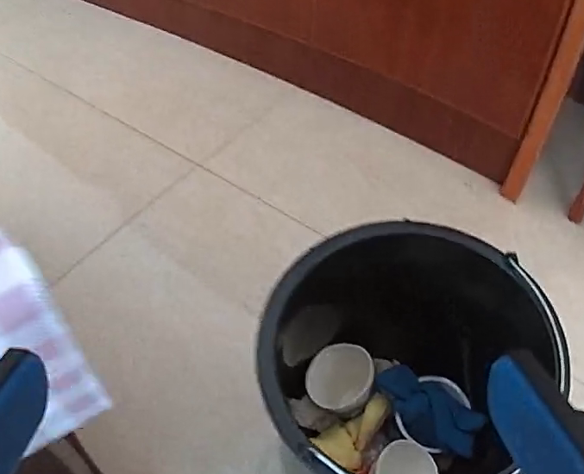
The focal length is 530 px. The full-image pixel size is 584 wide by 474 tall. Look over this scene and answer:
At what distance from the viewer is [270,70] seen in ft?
3.24

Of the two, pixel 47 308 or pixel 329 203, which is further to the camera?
pixel 329 203

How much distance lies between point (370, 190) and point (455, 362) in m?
0.36

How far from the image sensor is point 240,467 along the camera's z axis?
538mm

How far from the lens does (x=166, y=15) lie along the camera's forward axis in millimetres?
1054

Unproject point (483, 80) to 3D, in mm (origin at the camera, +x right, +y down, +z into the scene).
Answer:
(290, -230, 730)

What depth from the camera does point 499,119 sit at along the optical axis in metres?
0.76

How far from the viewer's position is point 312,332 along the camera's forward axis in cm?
49.6

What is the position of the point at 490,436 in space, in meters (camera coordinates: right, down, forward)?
(0.186, 0.188, 0.445)

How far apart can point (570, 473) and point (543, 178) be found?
907mm

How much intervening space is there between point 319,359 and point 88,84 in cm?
73.6

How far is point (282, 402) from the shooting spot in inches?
13.51

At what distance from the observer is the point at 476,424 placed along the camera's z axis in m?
0.47

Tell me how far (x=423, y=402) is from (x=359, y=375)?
7.0 cm

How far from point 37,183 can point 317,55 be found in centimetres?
52.7

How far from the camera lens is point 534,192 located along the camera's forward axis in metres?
0.84

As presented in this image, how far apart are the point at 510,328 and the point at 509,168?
44.3 centimetres

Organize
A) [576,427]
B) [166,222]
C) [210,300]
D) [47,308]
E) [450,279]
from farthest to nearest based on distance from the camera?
[166,222] > [210,300] > [450,279] > [47,308] > [576,427]

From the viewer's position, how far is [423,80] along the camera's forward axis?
0.80 meters

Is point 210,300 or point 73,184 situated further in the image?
point 73,184

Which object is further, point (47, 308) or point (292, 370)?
point (292, 370)

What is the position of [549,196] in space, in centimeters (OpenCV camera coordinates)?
(45.1, -6.4, 84.2)

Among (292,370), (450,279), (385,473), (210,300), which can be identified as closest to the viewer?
(385,473)
